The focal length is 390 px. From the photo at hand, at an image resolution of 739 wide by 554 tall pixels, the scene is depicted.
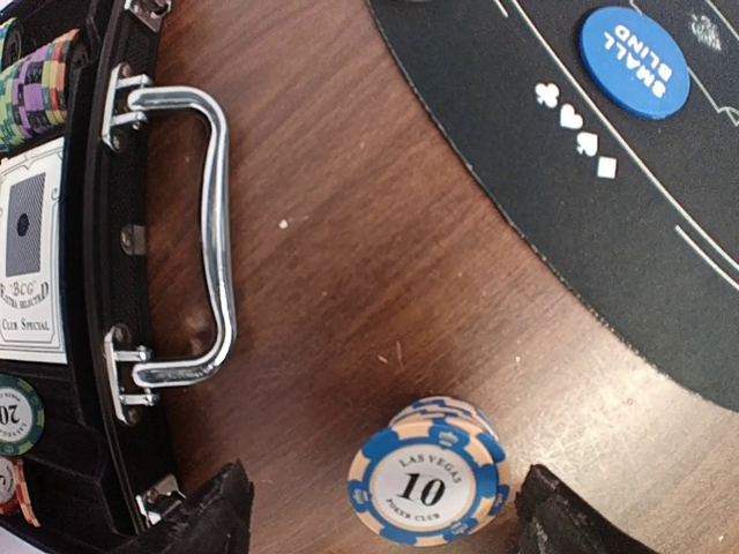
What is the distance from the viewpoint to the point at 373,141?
124 mm

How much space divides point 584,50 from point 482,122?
0.051 meters

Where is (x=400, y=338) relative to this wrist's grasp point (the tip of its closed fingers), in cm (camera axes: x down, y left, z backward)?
(-3.7, -0.5, -3.3)

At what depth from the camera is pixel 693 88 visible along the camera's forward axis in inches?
4.21

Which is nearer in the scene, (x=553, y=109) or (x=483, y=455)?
(x=483, y=455)

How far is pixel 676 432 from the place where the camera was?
11.6cm

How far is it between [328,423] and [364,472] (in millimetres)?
38

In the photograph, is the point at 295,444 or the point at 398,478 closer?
the point at 398,478

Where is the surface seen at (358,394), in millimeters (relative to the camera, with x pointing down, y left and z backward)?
(36, 7, -128)

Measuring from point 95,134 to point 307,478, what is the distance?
0.144 meters

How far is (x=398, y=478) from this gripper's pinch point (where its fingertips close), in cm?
0.5

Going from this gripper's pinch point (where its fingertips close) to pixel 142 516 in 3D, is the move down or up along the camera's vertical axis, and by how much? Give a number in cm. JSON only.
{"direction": "down", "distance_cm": 2.9}

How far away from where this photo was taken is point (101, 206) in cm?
10.5

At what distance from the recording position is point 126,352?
0.108 metres

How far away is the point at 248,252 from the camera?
0.130 m

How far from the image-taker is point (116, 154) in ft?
0.361

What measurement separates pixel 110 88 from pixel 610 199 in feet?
0.585

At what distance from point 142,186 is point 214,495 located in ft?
0.385

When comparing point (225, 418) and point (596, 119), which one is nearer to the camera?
point (596, 119)

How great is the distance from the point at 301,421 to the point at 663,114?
6.83 inches

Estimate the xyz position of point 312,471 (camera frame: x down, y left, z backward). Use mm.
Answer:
(67, 25, -131)

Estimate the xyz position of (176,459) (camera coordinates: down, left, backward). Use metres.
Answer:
(0.072, 0.086, -0.137)

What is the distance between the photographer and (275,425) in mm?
132

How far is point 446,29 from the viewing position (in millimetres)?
117

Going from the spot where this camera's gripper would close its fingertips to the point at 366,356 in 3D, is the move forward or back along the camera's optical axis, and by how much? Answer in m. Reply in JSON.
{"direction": "forward", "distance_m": 0.034}

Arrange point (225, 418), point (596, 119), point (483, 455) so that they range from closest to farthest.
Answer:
1. point (483, 455)
2. point (596, 119)
3. point (225, 418)

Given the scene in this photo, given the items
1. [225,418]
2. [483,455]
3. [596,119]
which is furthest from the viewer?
[225,418]
